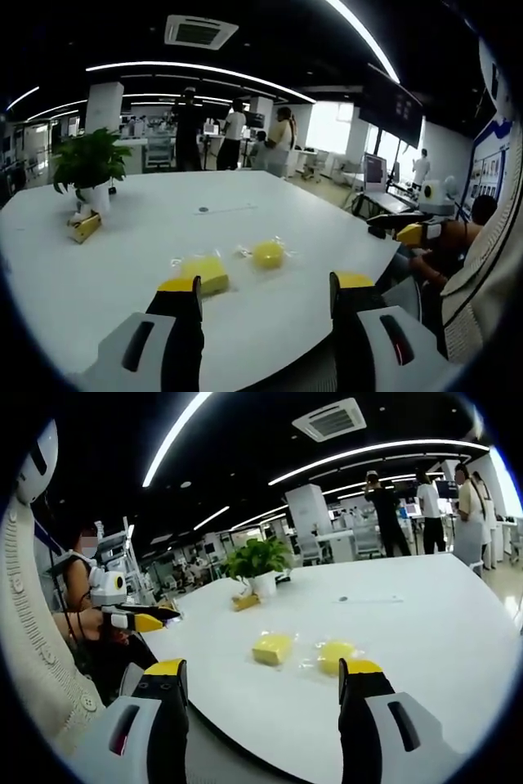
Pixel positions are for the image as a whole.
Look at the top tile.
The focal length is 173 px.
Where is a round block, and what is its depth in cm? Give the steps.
Pixel: (268, 254)
Opposite edges: (252, 254), (284, 254)
Size in pixels = 284 − 252 = 32 px
Real size ≈ 8.6 cm
Distance from the camera = focal length × real size / size in pixels = 173 × 8.6 / 32 = 46.5 cm
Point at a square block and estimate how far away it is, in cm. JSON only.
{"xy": [205, 270], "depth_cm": 33.1}
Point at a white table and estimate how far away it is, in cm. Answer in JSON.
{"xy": [122, 245], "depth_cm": 36.4}
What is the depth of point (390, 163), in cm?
366.8
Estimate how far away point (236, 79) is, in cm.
460.0
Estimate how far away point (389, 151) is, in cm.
367.6
